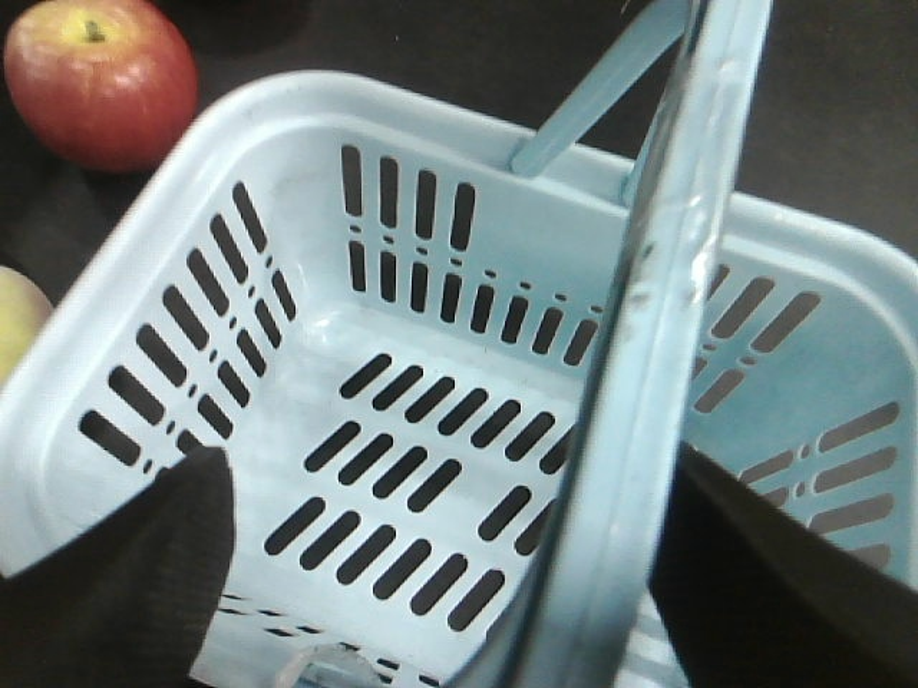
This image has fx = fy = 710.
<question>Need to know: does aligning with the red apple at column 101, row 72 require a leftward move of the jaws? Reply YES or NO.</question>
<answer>YES</answer>
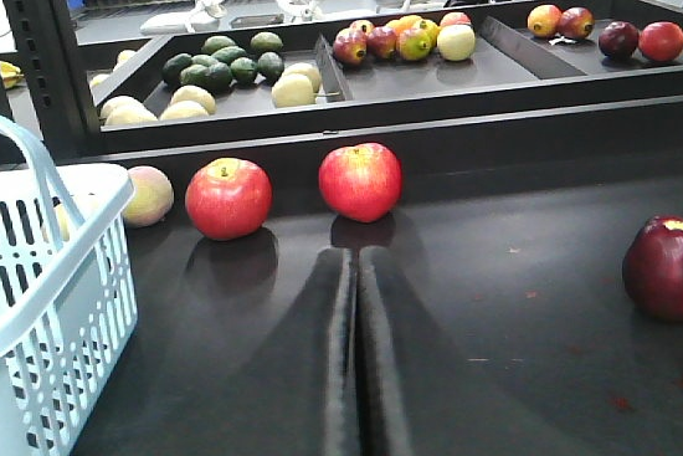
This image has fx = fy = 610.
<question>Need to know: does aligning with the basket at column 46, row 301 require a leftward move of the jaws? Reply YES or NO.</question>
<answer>YES</answer>
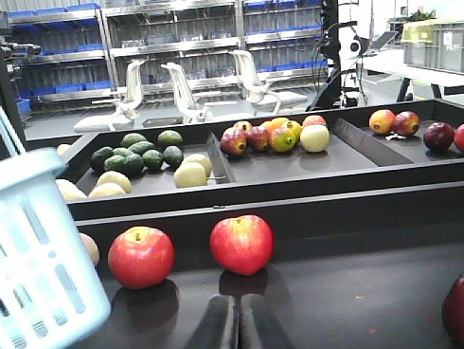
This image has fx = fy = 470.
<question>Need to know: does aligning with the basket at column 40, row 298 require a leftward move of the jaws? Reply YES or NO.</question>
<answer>YES</answer>
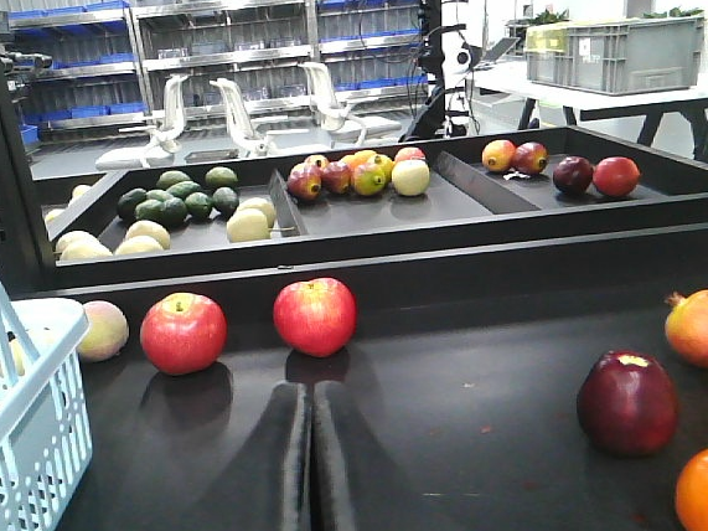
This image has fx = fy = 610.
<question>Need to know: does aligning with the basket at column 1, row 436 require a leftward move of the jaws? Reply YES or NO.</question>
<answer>YES</answer>
